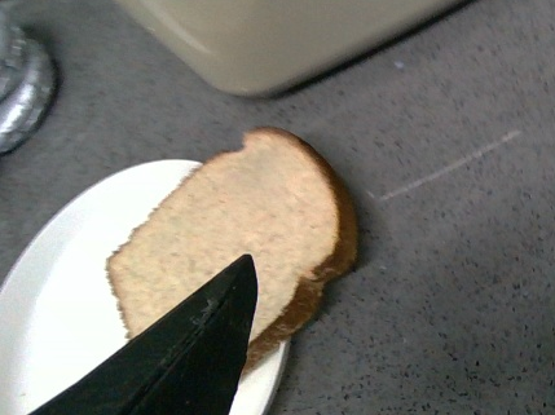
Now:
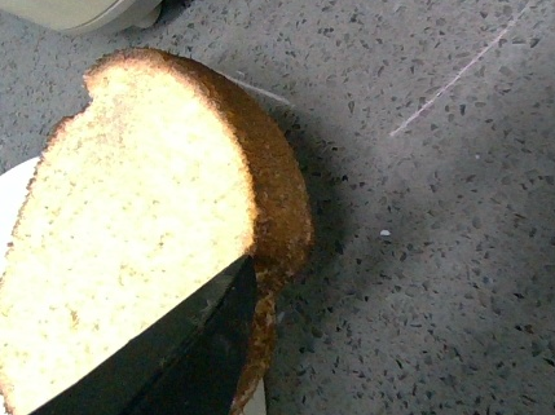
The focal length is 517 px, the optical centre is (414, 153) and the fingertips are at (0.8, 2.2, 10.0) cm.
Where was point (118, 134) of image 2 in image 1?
[256, 171]
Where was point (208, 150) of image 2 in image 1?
[314, 200]
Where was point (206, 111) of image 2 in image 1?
[318, 180]
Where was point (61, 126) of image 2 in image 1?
[219, 154]
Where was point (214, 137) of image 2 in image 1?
[319, 194]
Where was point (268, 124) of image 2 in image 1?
[346, 195]
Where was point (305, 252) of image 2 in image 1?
[349, 266]
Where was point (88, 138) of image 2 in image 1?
[235, 167]
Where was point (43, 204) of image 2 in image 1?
[188, 193]
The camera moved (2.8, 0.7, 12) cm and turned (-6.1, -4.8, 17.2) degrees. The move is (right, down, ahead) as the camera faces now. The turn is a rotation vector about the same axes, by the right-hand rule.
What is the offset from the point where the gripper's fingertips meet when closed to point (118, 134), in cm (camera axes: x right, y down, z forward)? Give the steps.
Same point in image 1: (256, 171)
Lens distortion: small
Corrected for the turn = (256, 171) rotated by (6.1, 4.8, -17.2) degrees = (306, 155)
Disparity in x = 306 - 118 = 188 px
Pixels from centre = 306 - 414 = -108 px
Depth = (focal length * move right - pixels from centre * move ahead) / disparity = (517 * 2.8 - (-108) * 12) / 188 = (1447.6 - (-1296)) / 188 = 2743.6 / 188 = 14.6 cm
Right of the camera = (x - centre x) * depth / focal length = (118 - 414) * 14.6 / 517 = -8.4 cm
Down from the camera = (y - centre y) * depth / focal length = (134 - 153) * 14.6 / 517 = -0.5 cm
Offset = (right, down, depth) - fingertips = (-8.4, -0.5, 14.6) - (0.8, 2.2, 10.0) = (-9.2, -2.7, 4.6) cm
Is that point where the fingertips would close? no
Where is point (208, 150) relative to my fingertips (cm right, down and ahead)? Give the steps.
Same point in image 1: (314, 200)
Lens distortion: small
Corrected for the turn = (314, 200) rotated by (6.1, 4.8, -17.2) degrees = (368, 166)
Disparity in x = 368 - 208 = 160 px
Pixels from centre = 368 - 414 = -46 px
Depth = (focal length * move right - pixels from centre * move ahead) / disparity = (517 * 2.8 - (-46) * 12) / 160 = (1447.6 - (-552)) / 160 = 1999.6 / 160 = 12.5 cm
Right of the camera = (x - centre x) * depth / focal length = (208 - 414) * 12.5 / 517 = -5.0 cm
Down from the camera = (y - centre y) * depth / focal length = (150 - 153) * 12.5 / 517 = -0.1 cm
Offset = (right, down, depth) - fingertips = (-5.0, -0.1, 12.5) - (0.8, 2.2, 10.0) = (-5.8, -2.3, 2.5) cm
Is that point where the fingertips would close? no
